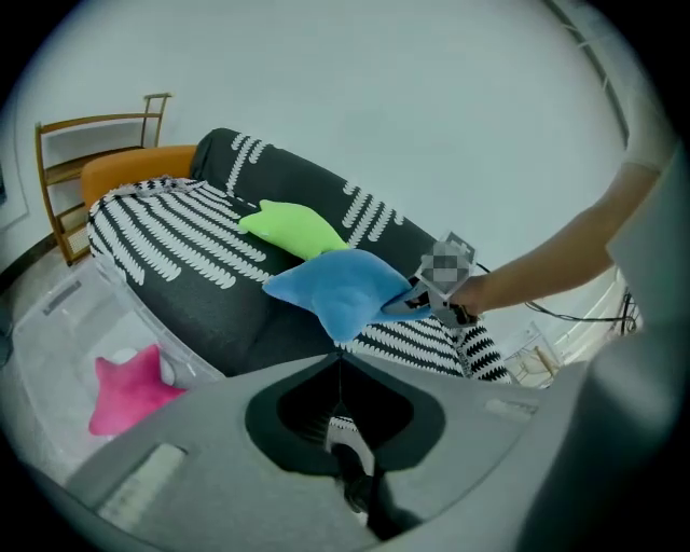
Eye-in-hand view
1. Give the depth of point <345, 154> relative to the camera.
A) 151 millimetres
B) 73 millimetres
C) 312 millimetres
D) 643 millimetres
D
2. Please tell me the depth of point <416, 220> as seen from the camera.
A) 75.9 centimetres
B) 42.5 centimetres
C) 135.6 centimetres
A
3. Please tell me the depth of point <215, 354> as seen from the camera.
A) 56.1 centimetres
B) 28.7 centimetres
B
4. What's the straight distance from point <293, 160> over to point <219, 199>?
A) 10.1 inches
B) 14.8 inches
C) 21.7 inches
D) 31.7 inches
B
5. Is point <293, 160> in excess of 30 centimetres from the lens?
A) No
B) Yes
B
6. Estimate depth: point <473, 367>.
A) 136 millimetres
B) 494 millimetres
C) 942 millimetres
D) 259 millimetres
B
